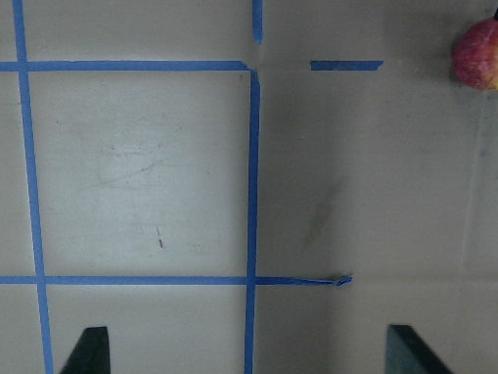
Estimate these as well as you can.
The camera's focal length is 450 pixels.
Compute the depth of the red apple in camera coordinates.
1: 27.1 centimeters
2: 40.9 centimeters
2

Relative to the claw's center line in the wrist camera, how far up or down is the red apple?
1: 13.4 centimeters up
2: 13.4 centimeters down
1

How far do I need to slide sideways to line up with the red apple?
1: 23.6 centimeters right
2: 23.6 centimeters left
1

